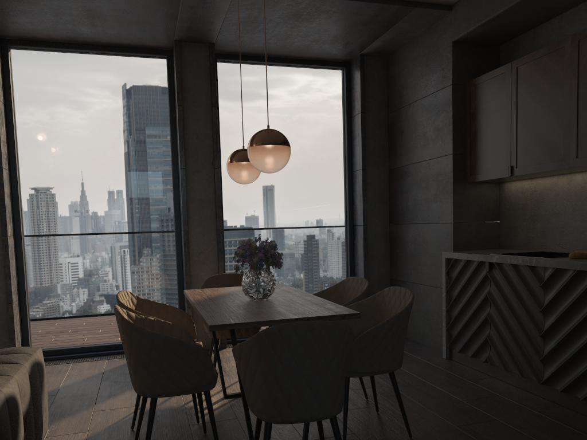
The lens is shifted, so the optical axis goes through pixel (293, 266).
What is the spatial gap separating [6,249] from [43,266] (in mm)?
430

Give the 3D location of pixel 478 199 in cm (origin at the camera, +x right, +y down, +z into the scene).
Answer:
(165, -60, 453)

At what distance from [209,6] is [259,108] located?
1390 millimetres

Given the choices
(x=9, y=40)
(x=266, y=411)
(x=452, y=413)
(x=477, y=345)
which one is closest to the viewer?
(x=266, y=411)

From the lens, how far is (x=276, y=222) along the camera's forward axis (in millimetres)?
5511

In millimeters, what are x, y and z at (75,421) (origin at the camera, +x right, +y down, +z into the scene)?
(-1408, 1004, 3277)

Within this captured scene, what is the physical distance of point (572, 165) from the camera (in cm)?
337

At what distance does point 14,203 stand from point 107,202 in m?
0.82

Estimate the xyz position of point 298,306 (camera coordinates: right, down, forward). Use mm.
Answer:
(31, 224, 2846)

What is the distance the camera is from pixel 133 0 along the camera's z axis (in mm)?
3939

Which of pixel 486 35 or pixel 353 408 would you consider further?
pixel 486 35

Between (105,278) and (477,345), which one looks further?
(105,278)

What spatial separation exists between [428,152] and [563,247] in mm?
1510

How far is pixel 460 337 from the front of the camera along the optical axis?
4.31 meters

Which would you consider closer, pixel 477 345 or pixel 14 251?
pixel 477 345

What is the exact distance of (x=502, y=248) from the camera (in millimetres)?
4583

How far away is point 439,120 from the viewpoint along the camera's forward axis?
4.57 meters

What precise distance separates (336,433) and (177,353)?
852 millimetres

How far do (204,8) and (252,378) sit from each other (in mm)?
3290

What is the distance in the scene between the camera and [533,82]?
3673 millimetres

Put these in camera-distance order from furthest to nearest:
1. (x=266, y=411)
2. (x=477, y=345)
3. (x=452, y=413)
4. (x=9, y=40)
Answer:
(x=9, y=40), (x=477, y=345), (x=452, y=413), (x=266, y=411)

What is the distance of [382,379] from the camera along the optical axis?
3.96m

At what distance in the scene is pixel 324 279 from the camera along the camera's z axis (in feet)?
18.8
